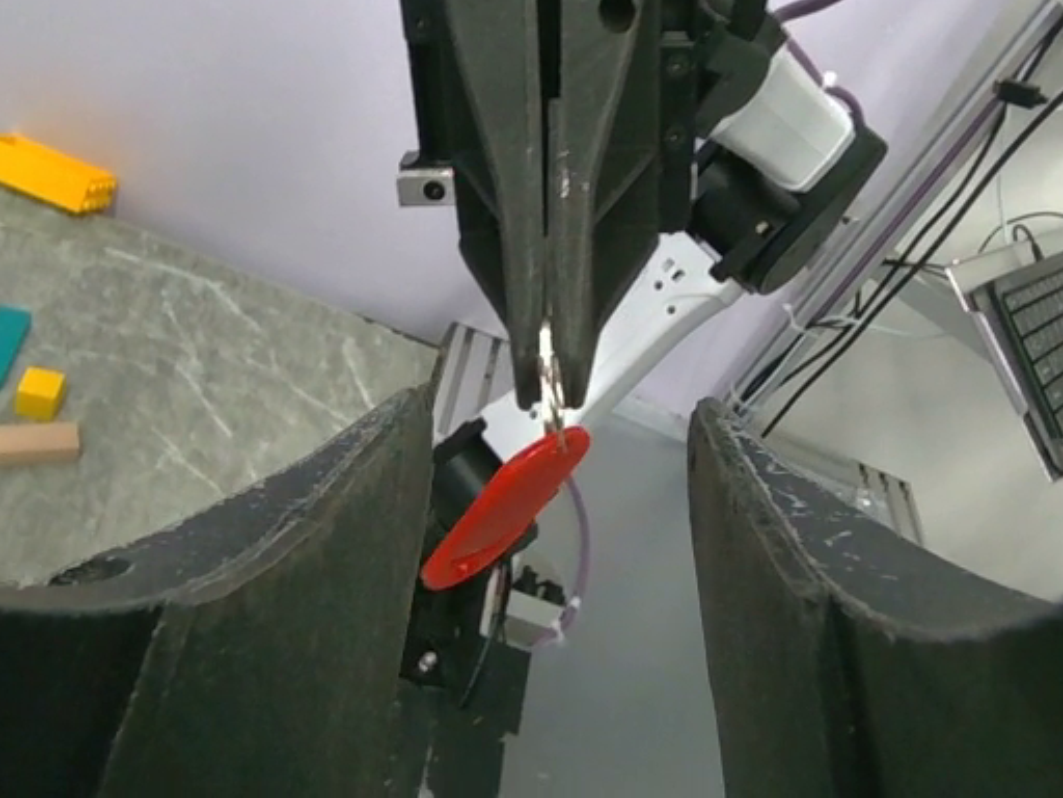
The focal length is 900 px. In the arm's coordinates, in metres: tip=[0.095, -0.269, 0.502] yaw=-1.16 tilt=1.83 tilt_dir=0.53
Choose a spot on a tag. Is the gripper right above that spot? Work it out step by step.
Tag: at (503, 508)
Spot straight below the gripper: below the picture
Error right in the picture ≈ 0.002 m
Error up in the picture ≈ 0.005 m
Picture right, in the arm's axes = (cos(yaw), sin(yaw)) = (cos(-1.16), sin(-1.16)) = (0.399, -0.917)
Picture up, in the arm's axes = (-sin(yaw), cos(yaw)) = (0.917, 0.399)
Move = error right × picture right + error up × picture up = 0.002 × (0.399, -0.917) + 0.005 × (0.917, 0.399) = (0.005, 0.000) m
New position = tip + move = (0.095, -0.269) + (0.005, 0.000) = (0.100, -0.269) m
Length of the move = √(0.005² + 0.000²) = 0.005 m
Lined up (within 0.02 m)? 0.005 < 0.02, so yes
